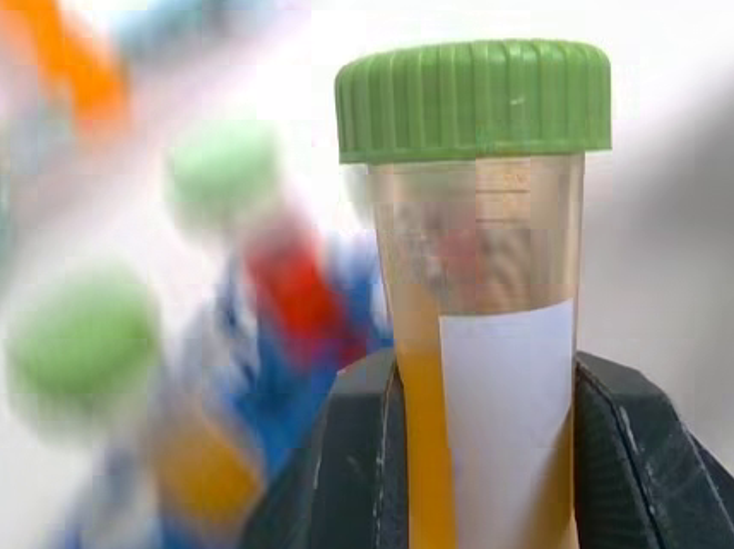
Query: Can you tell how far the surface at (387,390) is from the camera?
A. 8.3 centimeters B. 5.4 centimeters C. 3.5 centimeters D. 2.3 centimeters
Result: A. 8.3 centimeters
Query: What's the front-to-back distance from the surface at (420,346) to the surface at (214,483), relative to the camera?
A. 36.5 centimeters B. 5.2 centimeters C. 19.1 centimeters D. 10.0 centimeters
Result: D. 10.0 centimeters
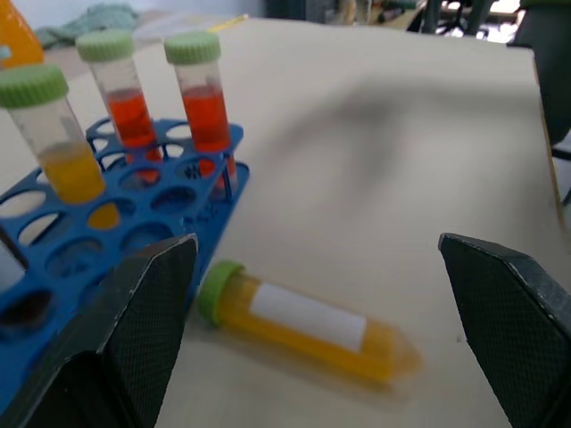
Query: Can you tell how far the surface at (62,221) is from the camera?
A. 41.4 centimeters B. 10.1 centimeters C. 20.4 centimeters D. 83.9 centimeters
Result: C. 20.4 centimeters
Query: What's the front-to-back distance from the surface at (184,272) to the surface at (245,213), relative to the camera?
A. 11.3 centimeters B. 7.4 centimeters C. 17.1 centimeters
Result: C. 17.1 centimeters
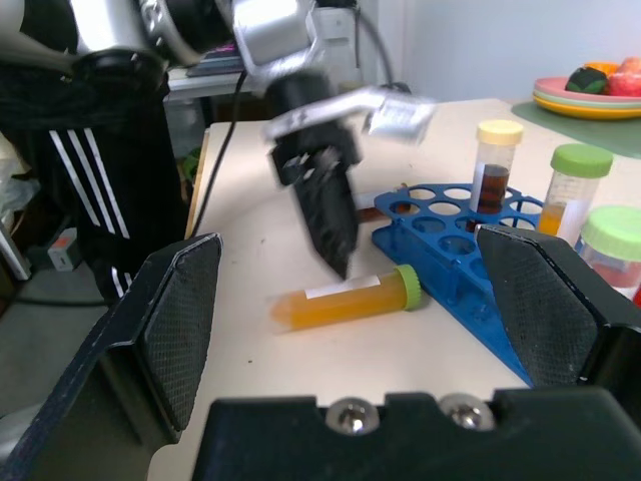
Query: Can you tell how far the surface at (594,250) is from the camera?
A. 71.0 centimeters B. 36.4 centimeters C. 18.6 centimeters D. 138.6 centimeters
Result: C. 18.6 centimeters
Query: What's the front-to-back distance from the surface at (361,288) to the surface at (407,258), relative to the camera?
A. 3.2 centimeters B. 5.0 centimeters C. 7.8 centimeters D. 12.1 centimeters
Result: B. 5.0 centimeters
